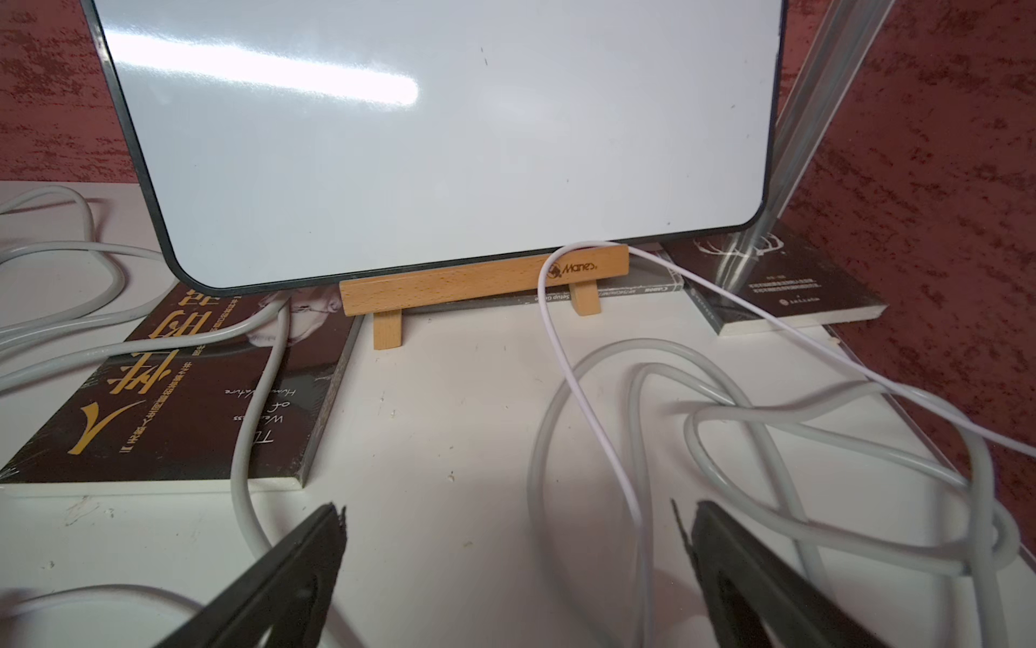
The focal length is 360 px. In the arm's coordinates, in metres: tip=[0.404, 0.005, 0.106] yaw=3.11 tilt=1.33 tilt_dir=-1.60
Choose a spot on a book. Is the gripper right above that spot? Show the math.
Book: pixel (142, 433)
Where the gripper would land: (511, 621)
Offset right in the image ≈ -0.204 m
Offset up in the image ≈ 0.072 m
Image right, in the arm's axes = (cos(yaw), sin(yaw)) = (cos(3.11), sin(3.11)) = (-1.000, 0.032)
Image up, in the arm's axes = (-sin(yaw), cos(yaw)) = (-0.032, -1.000)
Move = offset right × image right + offset up × image up = -0.204 × (-1.000, 0.032) + 0.072 × (-0.032, -1.000) = (0.202, -0.079) m
Target = tip + move = (0.404, 0.005) + (0.202, -0.079) = (0.606, -0.074) m
Distance to move = √(0.202² + (-0.079)²) = 0.217 m
Lined up (within 0.02 m)? 0.217 ≥ 0.02, so no
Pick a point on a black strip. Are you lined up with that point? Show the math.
Black strip: pixel (185, 277)
Where the gripper would land: (511, 621)
Offset right in the image ≈ -0.190 m
Offset up in the image ≈ 0.132 m
Image right, in the arm's axes = (cos(yaw), sin(yaw)) = (cos(3.11), sin(3.11)) = (-1.000, 0.032)
Image up, in the arm's axes = (-sin(yaw), cos(yaw)) = (-0.032, -1.000)
Move = offset right × image right + offset up × image up = -0.190 × (-1.000, 0.032) + 0.132 × (-0.032, -1.000) = (0.186, -0.138) m
Target = tip + move = (0.404, 0.005) + (0.186, -0.138) = (0.590, -0.133) m
Distance to move = √(0.186² + (-0.138)²) = 0.232 m
Lined up (within 0.02 m)? 0.232 ≥ 0.02, so no
